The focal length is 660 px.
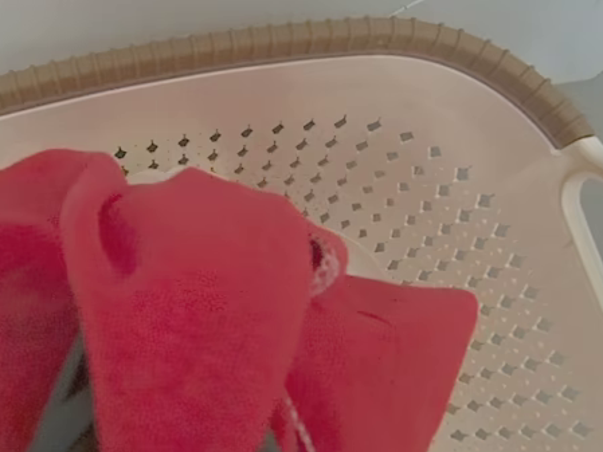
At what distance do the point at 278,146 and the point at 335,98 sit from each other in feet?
0.104

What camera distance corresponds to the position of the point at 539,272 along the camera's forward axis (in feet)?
0.718

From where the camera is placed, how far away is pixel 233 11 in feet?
0.774

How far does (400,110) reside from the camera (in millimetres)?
233

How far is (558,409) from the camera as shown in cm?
21.8

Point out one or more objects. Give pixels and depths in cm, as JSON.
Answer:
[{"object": "basket", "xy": [257, 42], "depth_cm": 22.5}]

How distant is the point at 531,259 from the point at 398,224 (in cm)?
5.1

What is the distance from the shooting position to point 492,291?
0.232m

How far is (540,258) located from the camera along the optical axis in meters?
0.218

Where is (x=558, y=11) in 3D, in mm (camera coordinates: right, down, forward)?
(112, -95, 312)

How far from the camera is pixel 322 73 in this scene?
0.231 meters

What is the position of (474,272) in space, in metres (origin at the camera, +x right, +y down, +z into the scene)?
(0.058, 0.016, 0.238)

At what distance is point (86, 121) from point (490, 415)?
0.565 feet

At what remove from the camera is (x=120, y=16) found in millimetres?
219

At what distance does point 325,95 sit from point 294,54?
20 mm
